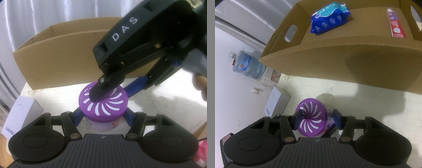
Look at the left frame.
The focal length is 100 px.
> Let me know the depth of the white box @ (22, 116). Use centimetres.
11.8cm.
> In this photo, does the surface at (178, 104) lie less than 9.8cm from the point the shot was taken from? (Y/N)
N
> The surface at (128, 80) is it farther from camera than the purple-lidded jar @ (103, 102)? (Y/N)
Y
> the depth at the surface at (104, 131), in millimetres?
It's 141mm away.
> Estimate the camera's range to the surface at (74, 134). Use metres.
0.066m or so.
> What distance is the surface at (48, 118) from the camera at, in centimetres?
About 8.2cm.
